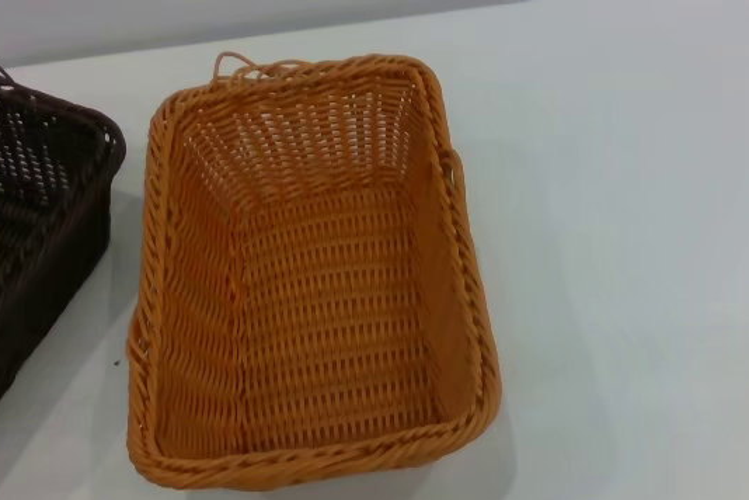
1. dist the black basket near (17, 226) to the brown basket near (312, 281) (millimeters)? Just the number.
237
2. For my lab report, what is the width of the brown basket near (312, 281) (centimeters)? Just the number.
19.9
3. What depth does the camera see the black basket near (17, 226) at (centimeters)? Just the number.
64.6
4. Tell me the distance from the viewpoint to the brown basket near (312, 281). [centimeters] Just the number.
59.2
